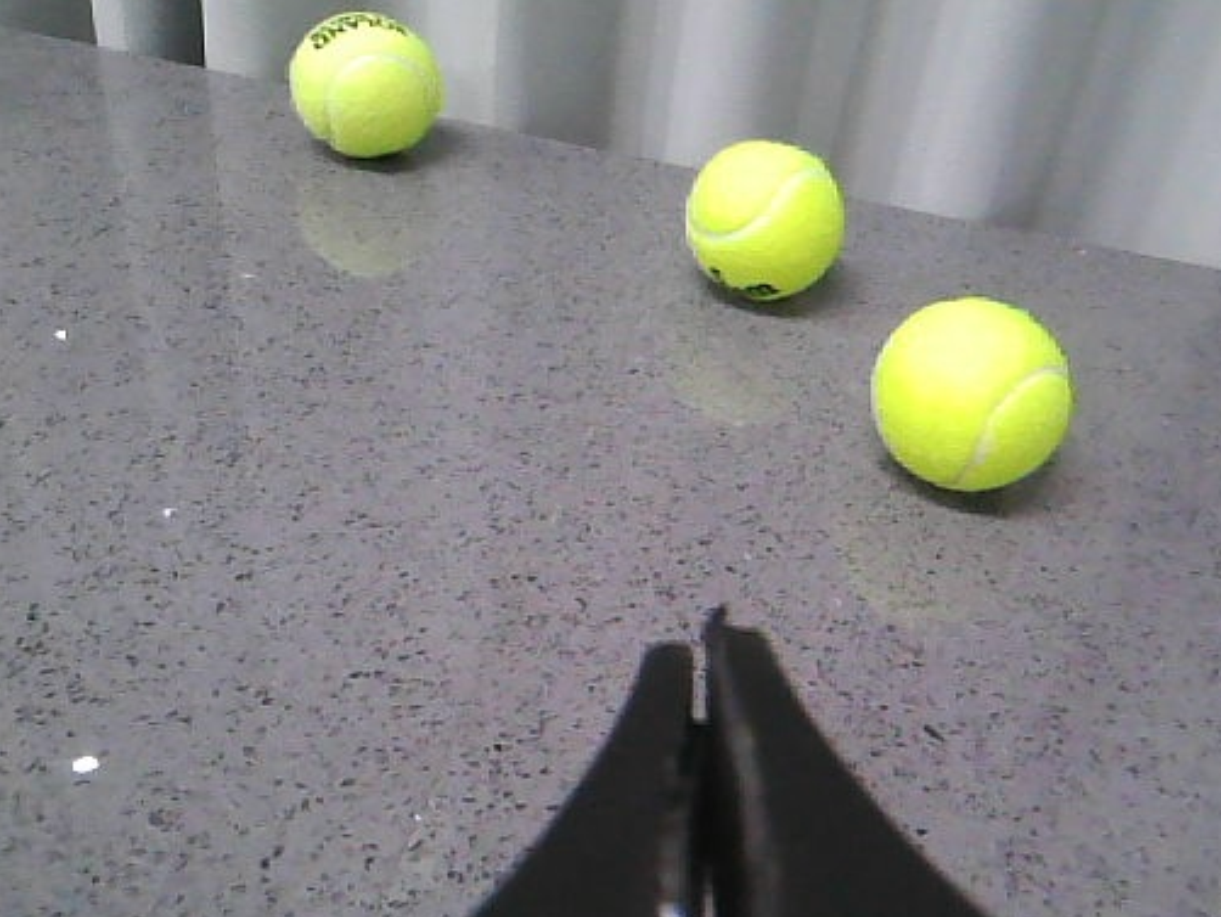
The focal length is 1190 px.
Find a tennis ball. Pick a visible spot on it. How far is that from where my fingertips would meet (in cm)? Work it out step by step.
Where the fingertips would meet: pixel (716, 726), depth ≈ 11.7 cm
Tennis ball: pixel (971, 383), depth ≈ 39.1 cm
Ahead = object depth − fingertip depth = 39.1 − 11.7 = 27.4 cm
Right of the fingertips ≈ 9.0 cm
Down from the fingertips ≈ -3.7 cm
Total distance = √(ahead² + right² + down²) = √(27.4² + 9.0² + (-3.7)²) = 29.1 cm
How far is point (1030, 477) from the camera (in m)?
0.439
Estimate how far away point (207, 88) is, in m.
0.630
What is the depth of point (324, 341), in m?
0.448
